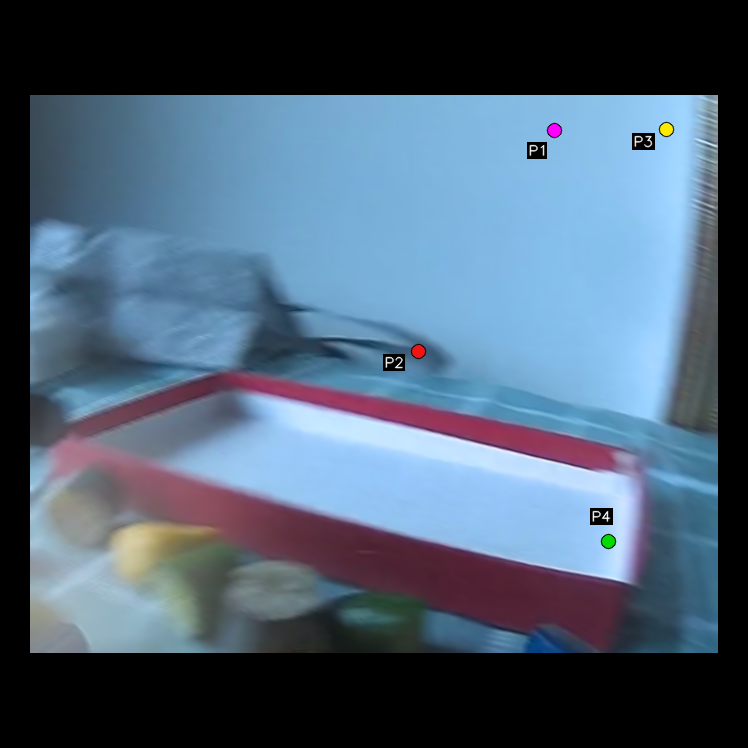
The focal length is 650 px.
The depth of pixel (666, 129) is 0.721 metres.
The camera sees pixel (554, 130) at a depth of 0.771 metres.
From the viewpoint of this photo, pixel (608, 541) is 0.354 metres away.
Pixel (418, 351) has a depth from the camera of 0.693 metres.
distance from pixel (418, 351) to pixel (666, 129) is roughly 0.426 metres
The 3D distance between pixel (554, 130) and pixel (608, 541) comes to 0.586 metres.
